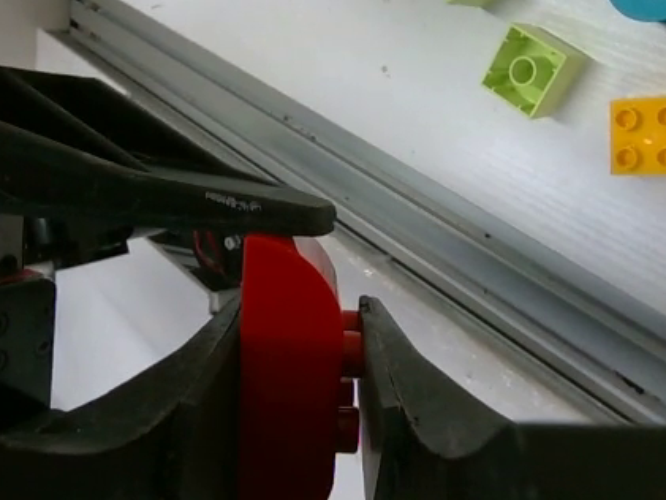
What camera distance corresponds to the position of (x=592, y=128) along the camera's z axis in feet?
0.917

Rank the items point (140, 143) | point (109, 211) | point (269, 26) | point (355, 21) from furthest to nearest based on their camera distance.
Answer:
point (269, 26)
point (355, 21)
point (140, 143)
point (109, 211)

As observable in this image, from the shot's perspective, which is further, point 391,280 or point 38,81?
point 391,280

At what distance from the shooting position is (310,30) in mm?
387

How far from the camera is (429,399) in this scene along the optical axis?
85 mm

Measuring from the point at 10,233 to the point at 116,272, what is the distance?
20.65 inches

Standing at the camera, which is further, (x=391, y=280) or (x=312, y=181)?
(x=312, y=181)

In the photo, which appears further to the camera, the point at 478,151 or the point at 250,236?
the point at 478,151

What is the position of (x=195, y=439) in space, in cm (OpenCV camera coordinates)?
(-1.7, 2.4, 7.8)

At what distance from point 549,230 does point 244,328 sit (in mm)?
225

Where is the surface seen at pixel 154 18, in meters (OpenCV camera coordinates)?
(-0.149, -0.193, 0.509)

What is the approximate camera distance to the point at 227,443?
0.336 feet

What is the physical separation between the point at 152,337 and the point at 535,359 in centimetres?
41.5

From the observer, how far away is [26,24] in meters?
0.642

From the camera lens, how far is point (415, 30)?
1.093ft

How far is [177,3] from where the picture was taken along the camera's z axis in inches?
18.91

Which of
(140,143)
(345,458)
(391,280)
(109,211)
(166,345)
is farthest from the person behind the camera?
(166,345)

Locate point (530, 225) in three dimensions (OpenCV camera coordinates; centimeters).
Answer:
(9.9, -1.2, 31.2)

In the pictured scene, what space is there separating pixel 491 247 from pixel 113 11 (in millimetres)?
428

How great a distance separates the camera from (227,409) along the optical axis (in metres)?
0.102

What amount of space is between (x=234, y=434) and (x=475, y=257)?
26.1 cm

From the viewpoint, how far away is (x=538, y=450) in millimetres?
33

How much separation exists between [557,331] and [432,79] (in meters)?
0.150
